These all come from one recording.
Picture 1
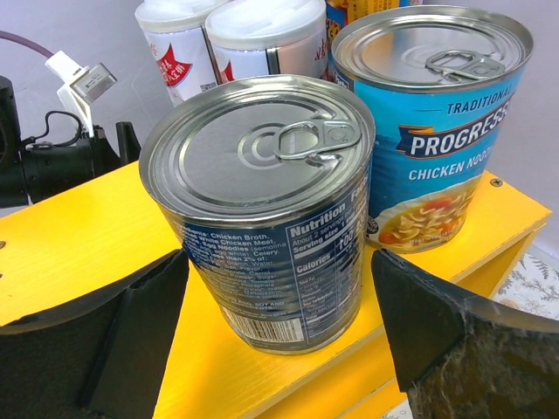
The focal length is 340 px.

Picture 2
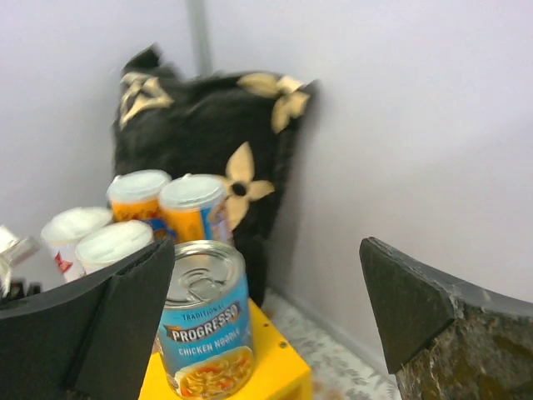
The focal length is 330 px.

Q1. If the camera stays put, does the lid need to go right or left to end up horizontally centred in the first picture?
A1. left

